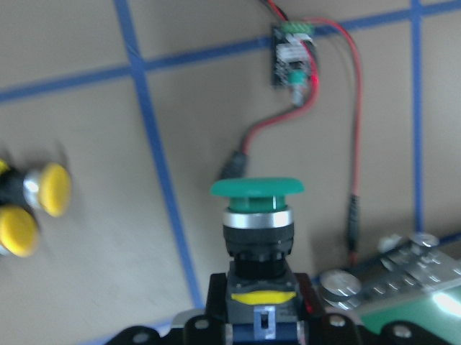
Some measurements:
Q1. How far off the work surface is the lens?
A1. about 293 millimetres

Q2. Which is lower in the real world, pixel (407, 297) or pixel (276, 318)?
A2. pixel (407, 297)

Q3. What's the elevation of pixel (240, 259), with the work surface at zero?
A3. about 177 millimetres

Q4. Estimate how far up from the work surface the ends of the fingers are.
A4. about 163 millimetres

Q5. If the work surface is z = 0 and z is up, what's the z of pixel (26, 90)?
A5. about 0 millimetres

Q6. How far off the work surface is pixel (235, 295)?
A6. about 188 millimetres

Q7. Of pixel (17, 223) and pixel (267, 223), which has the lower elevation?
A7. pixel (17, 223)

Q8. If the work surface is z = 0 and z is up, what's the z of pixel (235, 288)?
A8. about 187 millimetres

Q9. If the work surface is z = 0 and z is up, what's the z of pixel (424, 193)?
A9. about 0 millimetres

